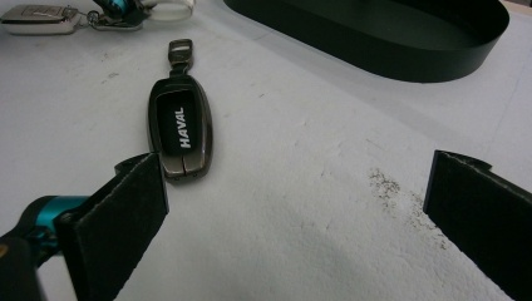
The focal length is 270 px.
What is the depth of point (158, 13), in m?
0.268
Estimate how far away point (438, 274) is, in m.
0.130
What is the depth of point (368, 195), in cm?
15.6
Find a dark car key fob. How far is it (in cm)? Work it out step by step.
Pixel: (180, 122)
Endpoints: (148, 113), (208, 107)
Span in the image = √((208 − 148)² + (113 − 107)²) = 60 px
Physical span ≈ 3.9 cm
Depth = focal length × physical span ÷ span in the image = 270 × 3.9 ÷ 60 = 17.6 cm
